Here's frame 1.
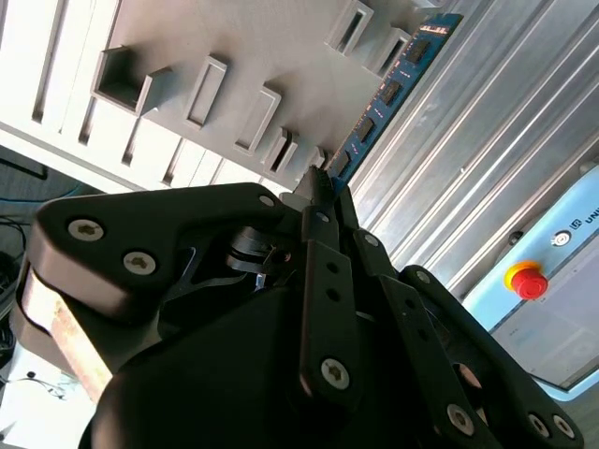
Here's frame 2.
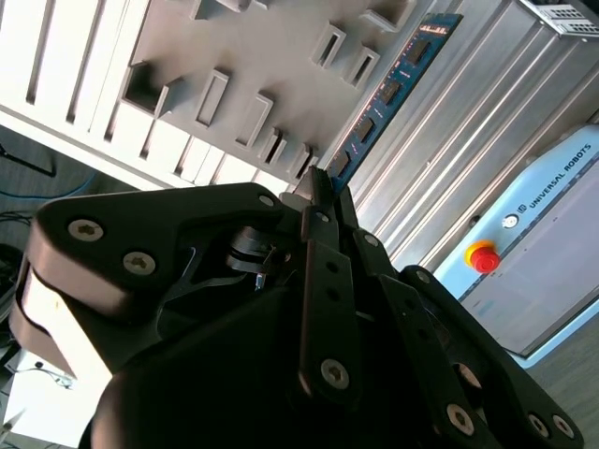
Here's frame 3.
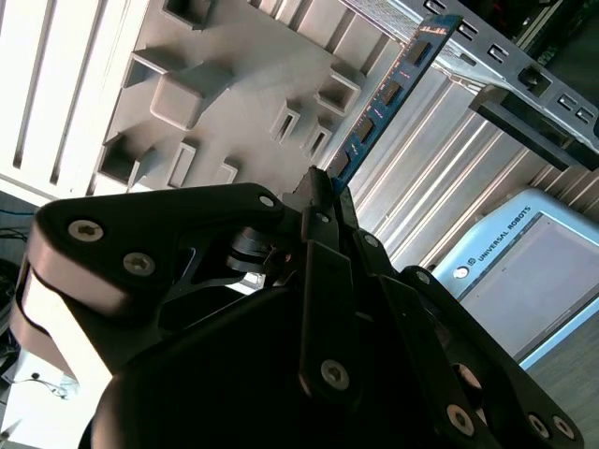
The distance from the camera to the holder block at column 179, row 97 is 232 millimetres.
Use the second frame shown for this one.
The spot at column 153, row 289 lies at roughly 73 millimetres from the camera.
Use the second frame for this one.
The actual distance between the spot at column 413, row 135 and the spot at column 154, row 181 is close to 289 millimetres.
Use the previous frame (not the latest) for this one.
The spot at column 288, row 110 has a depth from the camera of 372 millimetres.
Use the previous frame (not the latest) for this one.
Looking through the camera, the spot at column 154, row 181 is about 419 millimetres away.
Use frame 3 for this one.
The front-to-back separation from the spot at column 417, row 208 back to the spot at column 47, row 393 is 1246 millimetres.
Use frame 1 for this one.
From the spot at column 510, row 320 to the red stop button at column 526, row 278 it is 74 millimetres.
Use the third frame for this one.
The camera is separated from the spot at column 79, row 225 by 78 millimetres.
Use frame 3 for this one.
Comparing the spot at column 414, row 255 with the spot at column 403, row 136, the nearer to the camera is the spot at column 403, row 136.
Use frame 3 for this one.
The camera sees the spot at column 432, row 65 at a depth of 345 millimetres.
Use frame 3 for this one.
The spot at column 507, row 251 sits 428 millimetres from the camera.
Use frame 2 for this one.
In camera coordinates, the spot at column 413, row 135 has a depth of 393 millimetres.
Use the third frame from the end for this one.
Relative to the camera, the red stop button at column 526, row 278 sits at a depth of 343 millimetres.
